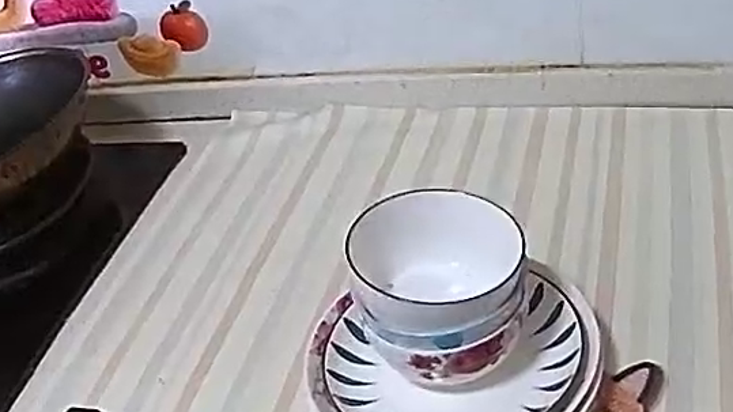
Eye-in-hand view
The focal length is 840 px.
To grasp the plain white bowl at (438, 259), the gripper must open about 11.3 cm.
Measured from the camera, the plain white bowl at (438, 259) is 56.2 cm away.
